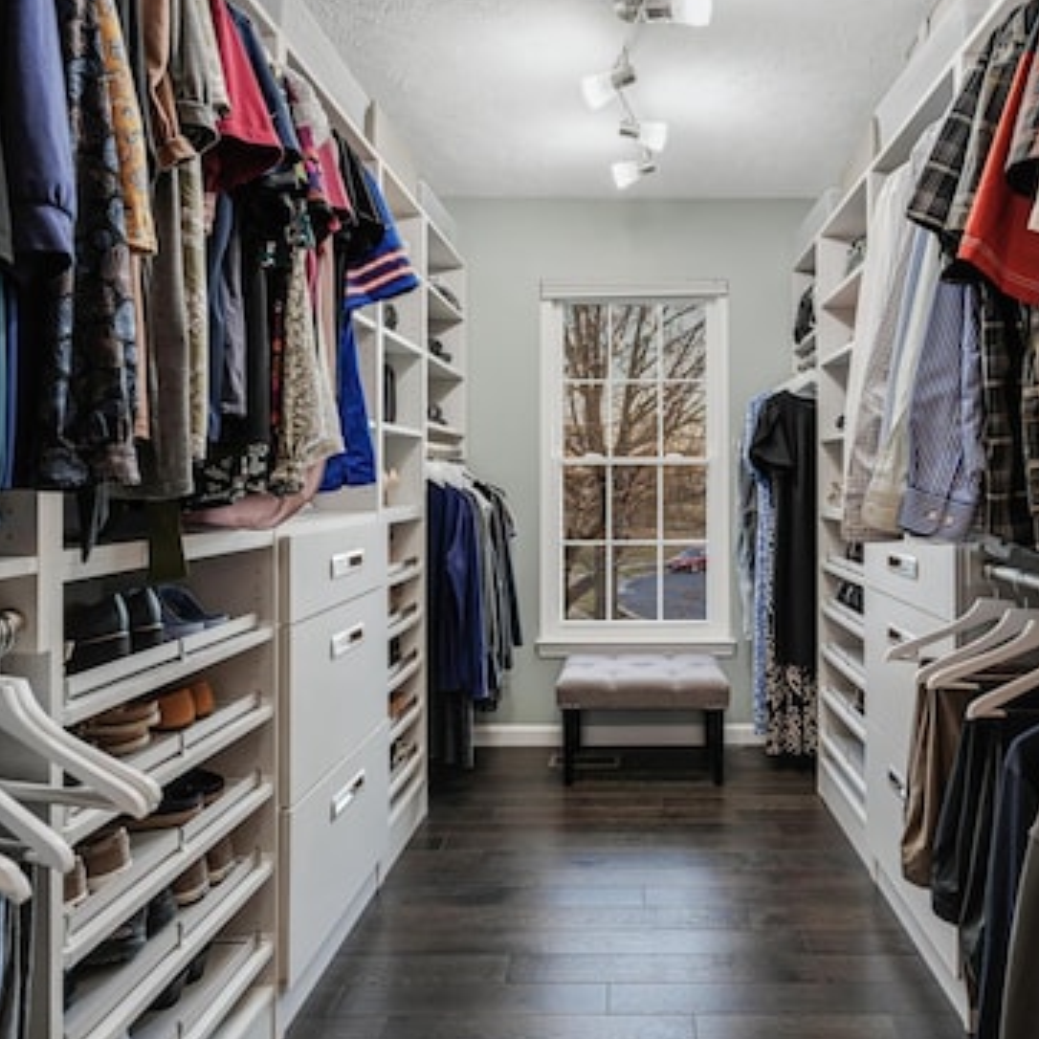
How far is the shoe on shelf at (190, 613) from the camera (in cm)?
177.6
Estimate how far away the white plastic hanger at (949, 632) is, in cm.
187.6
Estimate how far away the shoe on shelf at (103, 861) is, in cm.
141.2
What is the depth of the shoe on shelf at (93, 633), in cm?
143.0
